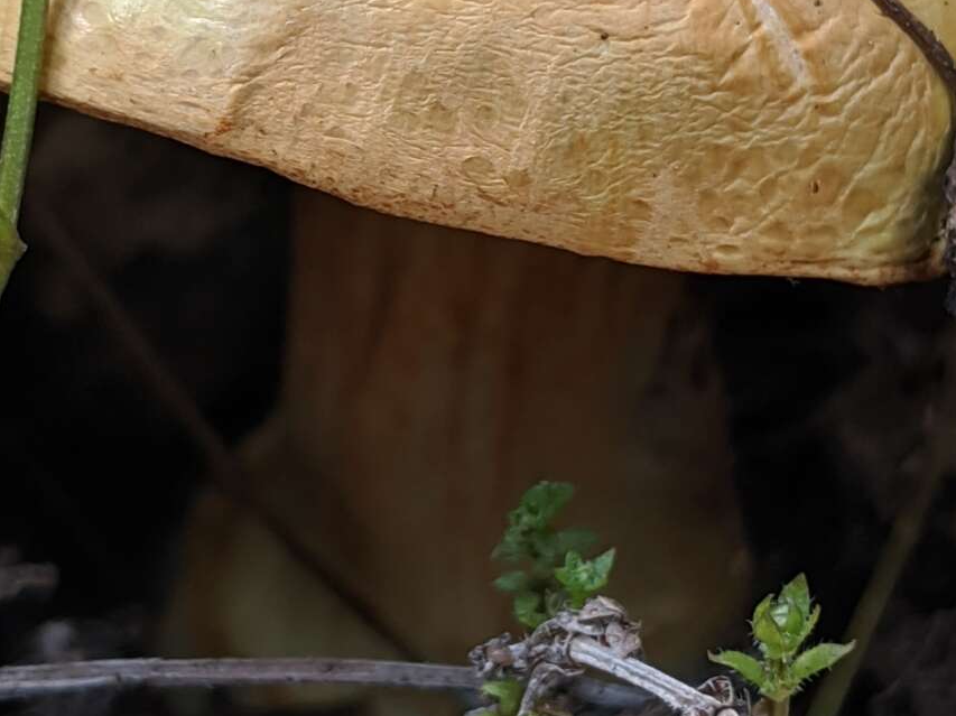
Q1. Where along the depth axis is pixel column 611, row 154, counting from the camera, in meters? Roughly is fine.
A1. 0.17 meters

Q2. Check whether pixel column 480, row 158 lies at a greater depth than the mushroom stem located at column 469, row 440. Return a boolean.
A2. False

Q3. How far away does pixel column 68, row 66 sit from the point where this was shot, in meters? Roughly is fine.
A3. 0.17 meters

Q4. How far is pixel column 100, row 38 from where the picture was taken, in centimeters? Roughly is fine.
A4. 17 centimeters

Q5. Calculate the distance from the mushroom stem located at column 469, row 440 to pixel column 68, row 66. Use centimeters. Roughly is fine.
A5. 7 centimeters

